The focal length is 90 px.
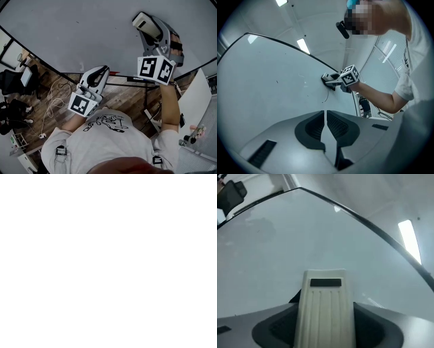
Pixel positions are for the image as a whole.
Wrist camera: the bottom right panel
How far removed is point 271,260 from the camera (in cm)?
14.7

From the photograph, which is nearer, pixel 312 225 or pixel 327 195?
pixel 312 225

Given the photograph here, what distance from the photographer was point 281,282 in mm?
123

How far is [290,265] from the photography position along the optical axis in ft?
0.475

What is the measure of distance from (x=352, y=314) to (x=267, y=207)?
46.0cm

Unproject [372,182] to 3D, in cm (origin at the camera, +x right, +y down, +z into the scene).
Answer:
(87.5, -145.5, 120.9)

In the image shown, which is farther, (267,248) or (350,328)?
(267,248)

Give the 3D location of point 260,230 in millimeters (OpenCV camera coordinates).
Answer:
(-177, -84, 208)

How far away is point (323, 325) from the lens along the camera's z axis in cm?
6.9

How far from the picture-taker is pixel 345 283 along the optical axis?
90mm

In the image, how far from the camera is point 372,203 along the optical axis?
1.471 metres

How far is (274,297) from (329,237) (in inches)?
5.16

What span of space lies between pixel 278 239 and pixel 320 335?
0.178m

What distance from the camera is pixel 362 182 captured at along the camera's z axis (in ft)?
4.579

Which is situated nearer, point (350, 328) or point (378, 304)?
point (350, 328)

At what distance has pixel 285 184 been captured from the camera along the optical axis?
191.0 cm

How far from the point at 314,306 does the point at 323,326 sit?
0.020 metres

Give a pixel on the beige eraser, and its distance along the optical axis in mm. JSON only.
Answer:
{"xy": [323, 328], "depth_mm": 67}
